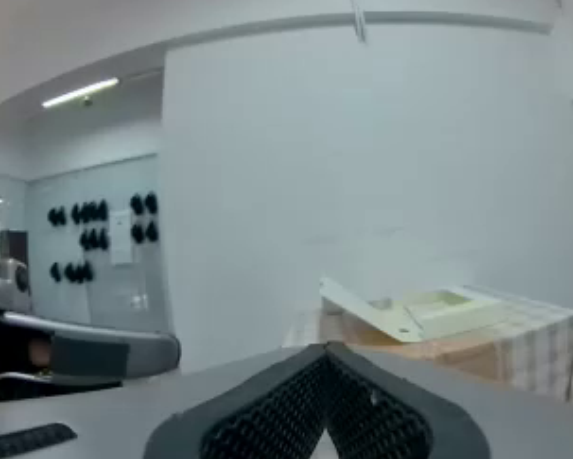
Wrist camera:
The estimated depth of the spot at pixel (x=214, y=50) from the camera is fifty-three inches.
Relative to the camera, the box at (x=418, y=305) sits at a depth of thirty-seven inches.
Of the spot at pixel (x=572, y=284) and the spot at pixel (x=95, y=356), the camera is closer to the spot at pixel (x=95, y=356).
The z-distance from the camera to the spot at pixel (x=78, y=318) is one hundred forty-one inches.
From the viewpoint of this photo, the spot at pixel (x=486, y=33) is forty-five inches away.
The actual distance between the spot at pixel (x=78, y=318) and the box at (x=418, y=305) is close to one hundred seventy-four inches.
